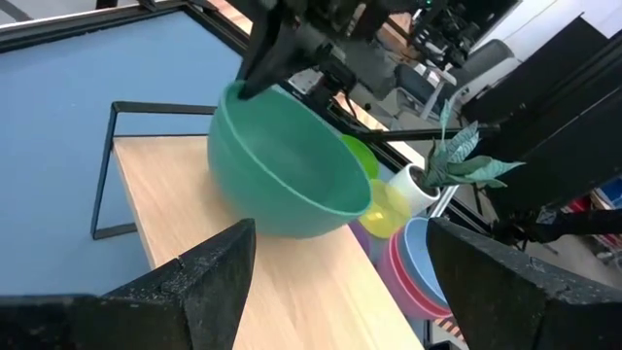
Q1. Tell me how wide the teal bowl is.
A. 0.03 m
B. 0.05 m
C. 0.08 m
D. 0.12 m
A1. D

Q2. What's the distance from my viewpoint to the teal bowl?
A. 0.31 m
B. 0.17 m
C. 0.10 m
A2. A

